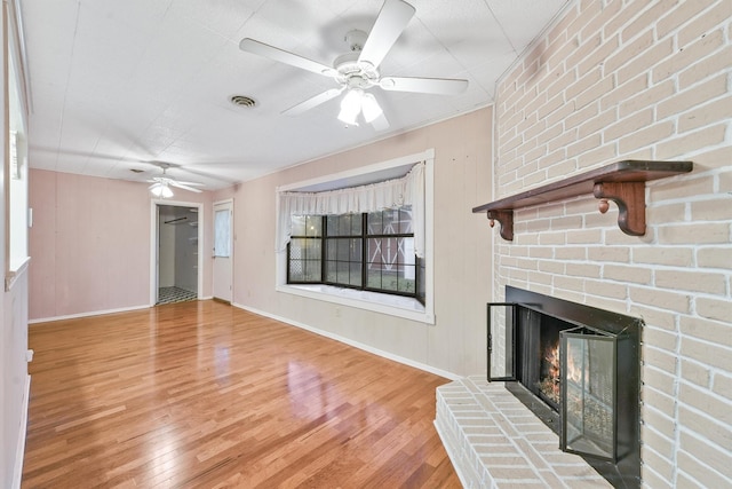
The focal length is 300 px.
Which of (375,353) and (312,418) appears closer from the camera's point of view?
(312,418)

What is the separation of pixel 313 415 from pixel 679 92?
253cm

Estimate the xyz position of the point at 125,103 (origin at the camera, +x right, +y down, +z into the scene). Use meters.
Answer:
(-1.96, -1.14, 2.46)

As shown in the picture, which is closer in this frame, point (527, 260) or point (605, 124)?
point (605, 124)

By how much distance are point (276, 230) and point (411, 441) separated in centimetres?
355

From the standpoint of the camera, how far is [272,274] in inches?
190

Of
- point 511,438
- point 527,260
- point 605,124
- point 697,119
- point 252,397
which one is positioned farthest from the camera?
point 252,397

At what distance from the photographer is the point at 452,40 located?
1.74 meters

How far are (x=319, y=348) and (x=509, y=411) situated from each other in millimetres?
2218

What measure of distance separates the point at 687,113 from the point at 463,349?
2.17 m

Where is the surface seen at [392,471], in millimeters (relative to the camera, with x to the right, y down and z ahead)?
(147, 1239, 1655)

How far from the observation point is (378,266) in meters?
4.11

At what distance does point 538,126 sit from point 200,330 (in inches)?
177

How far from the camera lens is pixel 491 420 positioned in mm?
1707

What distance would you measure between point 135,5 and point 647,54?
225 centimetres

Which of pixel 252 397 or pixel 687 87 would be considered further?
pixel 252 397

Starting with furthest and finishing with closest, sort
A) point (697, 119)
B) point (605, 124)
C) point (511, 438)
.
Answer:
point (511, 438), point (605, 124), point (697, 119)

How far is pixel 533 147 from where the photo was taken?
6.04 feet

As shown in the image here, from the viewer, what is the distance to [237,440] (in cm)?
188

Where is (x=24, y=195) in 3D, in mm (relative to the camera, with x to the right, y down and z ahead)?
(-2646, -381, 2344)

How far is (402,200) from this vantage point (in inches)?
134

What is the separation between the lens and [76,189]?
488 centimetres

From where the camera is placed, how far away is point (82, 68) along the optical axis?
6.43 feet
